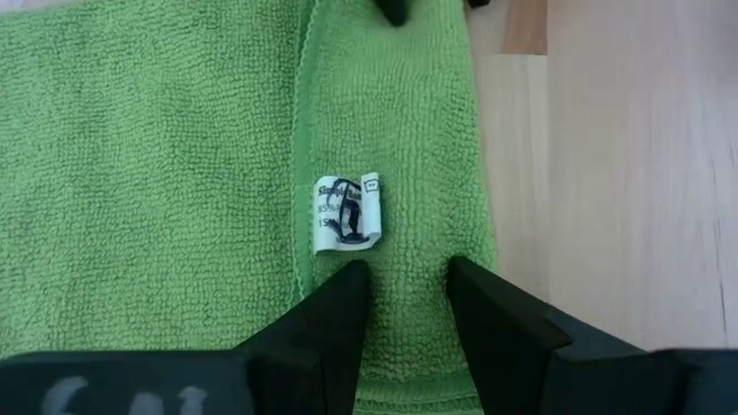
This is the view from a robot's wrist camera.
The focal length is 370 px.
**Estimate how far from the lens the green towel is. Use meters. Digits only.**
0.119

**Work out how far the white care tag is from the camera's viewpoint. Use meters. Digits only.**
0.102

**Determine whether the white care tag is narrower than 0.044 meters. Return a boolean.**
true

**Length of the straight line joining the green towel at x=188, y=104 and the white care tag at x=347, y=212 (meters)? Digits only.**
0.064

